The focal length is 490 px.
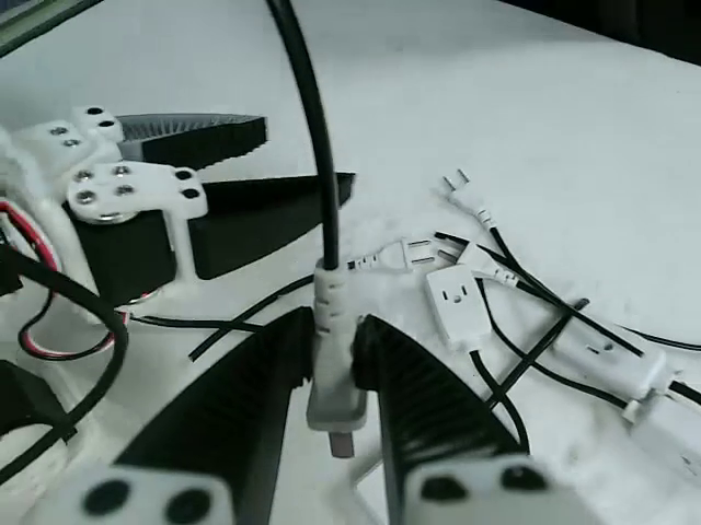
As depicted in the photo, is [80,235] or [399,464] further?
[80,235]

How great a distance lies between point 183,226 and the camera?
0.509 feet

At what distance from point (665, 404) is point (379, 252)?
0.610ft

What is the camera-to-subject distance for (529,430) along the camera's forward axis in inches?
10.59

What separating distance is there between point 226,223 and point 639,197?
0.303m

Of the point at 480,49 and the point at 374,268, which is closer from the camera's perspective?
the point at 374,268

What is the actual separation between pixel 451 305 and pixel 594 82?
0.833 feet

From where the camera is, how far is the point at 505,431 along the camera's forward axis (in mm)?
90

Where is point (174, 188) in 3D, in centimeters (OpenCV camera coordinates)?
(-5.8, -2.3, 15.3)

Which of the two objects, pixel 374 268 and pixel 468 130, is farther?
pixel 468 130

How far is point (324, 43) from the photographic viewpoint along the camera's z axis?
1.596ft

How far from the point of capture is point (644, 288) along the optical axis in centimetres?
30.7

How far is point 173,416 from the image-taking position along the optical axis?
0.303ft

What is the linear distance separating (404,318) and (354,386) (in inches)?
7.36

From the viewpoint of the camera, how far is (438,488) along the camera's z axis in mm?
75

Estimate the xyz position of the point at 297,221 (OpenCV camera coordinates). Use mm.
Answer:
(-22, -14, 170)

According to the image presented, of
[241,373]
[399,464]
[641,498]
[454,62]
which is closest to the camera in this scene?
[399,464]

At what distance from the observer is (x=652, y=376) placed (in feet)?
0.844

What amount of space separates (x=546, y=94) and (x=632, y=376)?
0.825 ft

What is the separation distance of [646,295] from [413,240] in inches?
5.87

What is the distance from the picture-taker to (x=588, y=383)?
273 mm

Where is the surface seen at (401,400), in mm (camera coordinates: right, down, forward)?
(8, 28, 101)

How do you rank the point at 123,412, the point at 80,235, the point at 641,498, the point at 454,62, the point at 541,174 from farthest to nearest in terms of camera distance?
the point at 454,62, the point at 541,174, the point at 123,412, the point at 641,498, the point at 80,235
